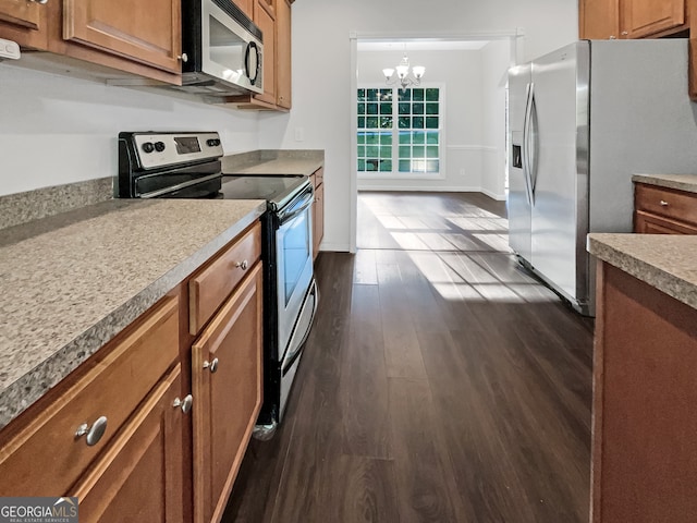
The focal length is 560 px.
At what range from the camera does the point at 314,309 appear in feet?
9.61

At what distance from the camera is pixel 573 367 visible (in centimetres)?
251

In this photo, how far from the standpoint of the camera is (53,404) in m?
0.60

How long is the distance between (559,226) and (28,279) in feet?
10.6

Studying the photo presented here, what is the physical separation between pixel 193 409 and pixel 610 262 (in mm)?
859

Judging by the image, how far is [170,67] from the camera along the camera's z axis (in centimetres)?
179

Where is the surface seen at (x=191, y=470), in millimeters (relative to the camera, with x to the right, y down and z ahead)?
(-314, 416, 1110)

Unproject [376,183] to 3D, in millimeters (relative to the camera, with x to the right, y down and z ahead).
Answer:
(548, -1535, 10977)

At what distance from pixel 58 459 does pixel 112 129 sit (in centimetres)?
164

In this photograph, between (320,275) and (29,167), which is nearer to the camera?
(29,167)

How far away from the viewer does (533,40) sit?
4.77 meters

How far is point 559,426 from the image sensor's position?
1979 millimetres

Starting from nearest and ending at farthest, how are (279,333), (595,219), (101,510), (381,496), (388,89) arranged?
(101,510) < (381,496) < (279,333) < (595,219) < (388,89)

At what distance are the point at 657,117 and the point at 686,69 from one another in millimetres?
295

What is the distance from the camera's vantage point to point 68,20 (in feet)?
3.81

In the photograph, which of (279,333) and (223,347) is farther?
(279,333)

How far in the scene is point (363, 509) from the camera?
1.54 m

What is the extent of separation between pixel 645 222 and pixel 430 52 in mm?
8129

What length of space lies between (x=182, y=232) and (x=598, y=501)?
1072 mm

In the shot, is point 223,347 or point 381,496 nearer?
point 223,347

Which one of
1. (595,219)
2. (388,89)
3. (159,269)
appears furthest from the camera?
(388,89)

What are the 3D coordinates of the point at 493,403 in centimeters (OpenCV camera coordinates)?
(57, 55, 217)

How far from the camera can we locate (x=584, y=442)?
186cm
